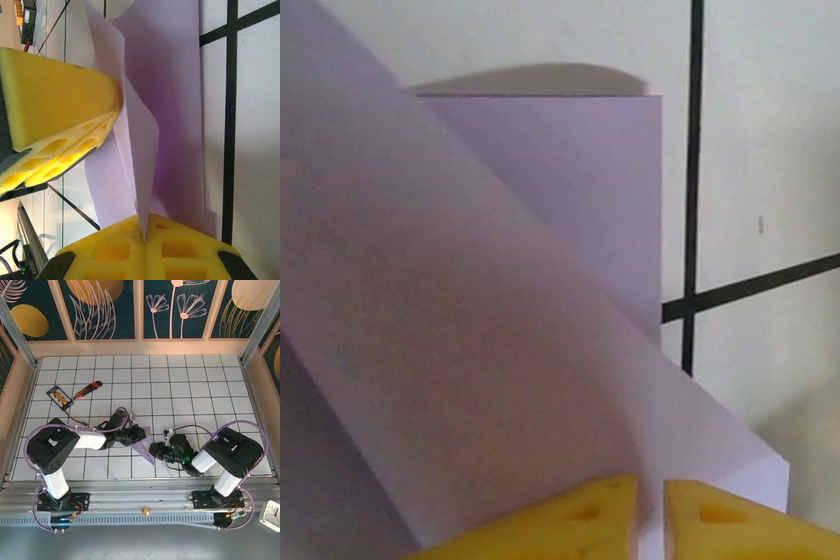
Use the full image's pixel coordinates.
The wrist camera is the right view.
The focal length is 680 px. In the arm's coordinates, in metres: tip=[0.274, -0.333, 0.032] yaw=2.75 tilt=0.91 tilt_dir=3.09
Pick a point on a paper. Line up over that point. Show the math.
Paper: pixel (403, 299)
Where the gripper would land: (542, 463)
Offset right in the picture ≈ -0.028 m
Offset up in the picture ≈ 0.034 m
Picture right, in the arm's axes = (cos(yaw), sin(yaw)) = (cos(2.75), sin(2.75)) = (-0.924, 0.382)
Picture up, in the arm's axes = (-sin(yaw), cos(yaw)) = (-0.382, -0.924)
Move = offset right * picture right + offset up * picture up = -0.028 * (-0.924, 0.382) + 0.034 * (-0.382, -0.924) = (0.013, -0.042) m
Target = tip + move = (0.274, -0.333) + (0.013, -0.042) = (0.287, -0.375) m
Distance to move = sqrt(0.013^2 + (-0.042)^2) = 0.044 m
Lined up before moving (within 0.02 m)? 0.044 >= 0.02, so no
